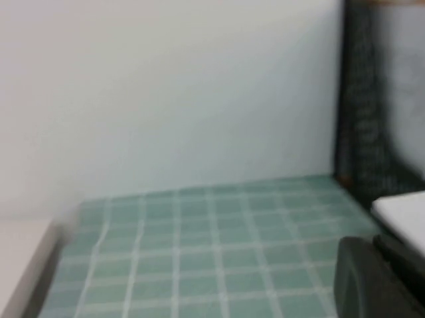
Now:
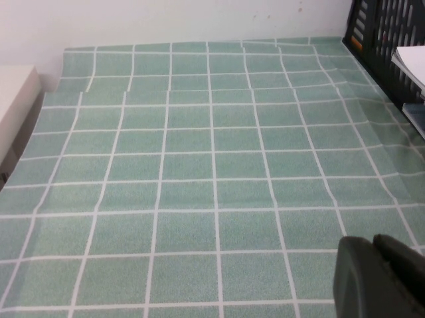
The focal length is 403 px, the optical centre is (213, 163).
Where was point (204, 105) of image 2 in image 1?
[210, 249]
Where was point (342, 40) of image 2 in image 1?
[332, 175]
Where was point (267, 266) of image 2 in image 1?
out of view
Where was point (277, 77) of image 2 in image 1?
[275, 216]
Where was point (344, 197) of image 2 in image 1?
out of view
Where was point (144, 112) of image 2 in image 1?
[154, 260]
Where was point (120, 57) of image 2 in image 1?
[131, 207]
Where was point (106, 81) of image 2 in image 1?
[118, 231]
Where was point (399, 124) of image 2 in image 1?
hidden
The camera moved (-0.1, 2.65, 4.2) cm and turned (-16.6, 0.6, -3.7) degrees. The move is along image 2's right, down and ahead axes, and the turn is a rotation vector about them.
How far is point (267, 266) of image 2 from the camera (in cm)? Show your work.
In image 1: out of view, so can't triangulate
Estimated depth ≈ 29.8 cm
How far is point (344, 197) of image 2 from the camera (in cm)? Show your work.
In image 1: out of view, so can't triangulate
Estimated depth ≈ 35.2 cm
